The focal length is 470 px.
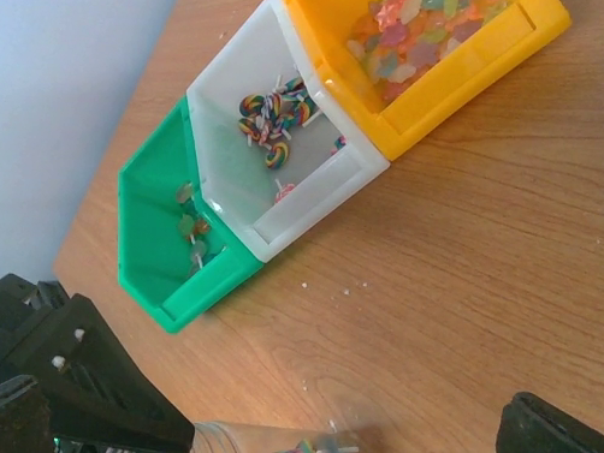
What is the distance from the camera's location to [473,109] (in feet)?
1.02

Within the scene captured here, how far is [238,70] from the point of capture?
41.8cm

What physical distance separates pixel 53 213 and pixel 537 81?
2.477 ft

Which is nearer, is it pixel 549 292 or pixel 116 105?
pixel 549 292

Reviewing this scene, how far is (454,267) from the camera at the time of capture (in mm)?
283

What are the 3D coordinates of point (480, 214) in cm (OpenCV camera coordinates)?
(10.4, -0.7, 28.3)

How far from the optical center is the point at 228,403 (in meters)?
0.37

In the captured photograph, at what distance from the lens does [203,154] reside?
1.221ft

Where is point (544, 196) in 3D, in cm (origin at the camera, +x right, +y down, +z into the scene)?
(13.0, -1.6, 26.2)

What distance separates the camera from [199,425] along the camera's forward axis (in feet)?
0.68

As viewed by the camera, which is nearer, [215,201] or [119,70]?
[215,201]

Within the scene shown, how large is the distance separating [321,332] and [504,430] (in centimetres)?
24.4

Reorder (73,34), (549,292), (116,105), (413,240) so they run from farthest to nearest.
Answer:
(116,105)
(73,34)
(413,240)
(549,292)

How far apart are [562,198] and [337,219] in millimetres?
152

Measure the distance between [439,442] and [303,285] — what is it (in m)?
0.15

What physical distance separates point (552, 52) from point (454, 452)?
23.5 cm

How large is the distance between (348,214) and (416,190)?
56 mm

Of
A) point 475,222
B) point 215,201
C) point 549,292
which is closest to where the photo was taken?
point 549,292

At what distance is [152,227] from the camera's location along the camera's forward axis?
0.46 meters

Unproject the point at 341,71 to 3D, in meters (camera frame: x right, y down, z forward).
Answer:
(0.025, -0.100, 0.311)

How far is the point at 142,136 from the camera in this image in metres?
0.68

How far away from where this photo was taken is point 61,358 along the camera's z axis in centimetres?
16.5
